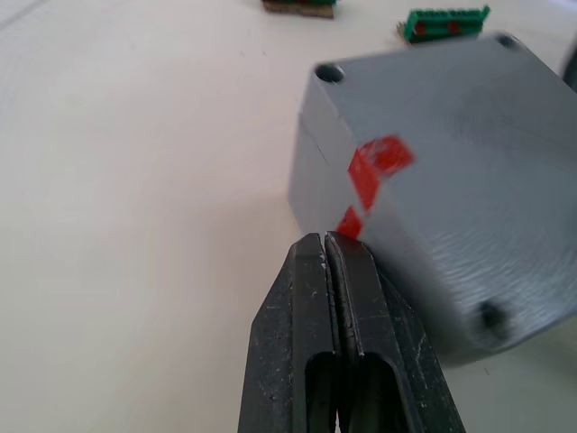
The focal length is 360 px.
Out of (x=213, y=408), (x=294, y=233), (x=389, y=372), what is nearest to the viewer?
(x=389, y=372)

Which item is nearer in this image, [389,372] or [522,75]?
[389,372]

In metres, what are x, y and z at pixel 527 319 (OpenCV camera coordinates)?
(0.040, 0.017, 0.058)

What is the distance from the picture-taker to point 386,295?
0.214 ft

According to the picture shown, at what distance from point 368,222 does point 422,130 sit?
2.3cm

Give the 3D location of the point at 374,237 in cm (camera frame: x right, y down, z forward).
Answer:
(1.8, 0.5, 7.6)

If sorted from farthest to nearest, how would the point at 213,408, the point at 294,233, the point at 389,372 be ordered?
the point at 294,233, the point at 213,408, the point at 389,372

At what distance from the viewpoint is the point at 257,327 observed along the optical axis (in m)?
0.06

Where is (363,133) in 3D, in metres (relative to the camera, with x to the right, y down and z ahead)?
(0.016, -0.017, 0.075)

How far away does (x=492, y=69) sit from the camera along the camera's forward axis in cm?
9.0

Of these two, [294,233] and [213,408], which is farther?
[294,233]

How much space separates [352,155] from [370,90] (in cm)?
1.7

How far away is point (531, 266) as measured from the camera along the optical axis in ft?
0.20

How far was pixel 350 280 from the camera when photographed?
2.62 inches

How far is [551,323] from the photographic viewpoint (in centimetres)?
5.8

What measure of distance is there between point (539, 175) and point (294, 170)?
0.07 m

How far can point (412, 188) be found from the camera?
70 mm

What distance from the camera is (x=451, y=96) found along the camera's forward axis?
76 millimetres

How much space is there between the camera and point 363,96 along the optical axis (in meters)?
0.08

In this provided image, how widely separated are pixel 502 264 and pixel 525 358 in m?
0.04

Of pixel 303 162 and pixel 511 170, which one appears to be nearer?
pixel 511 170
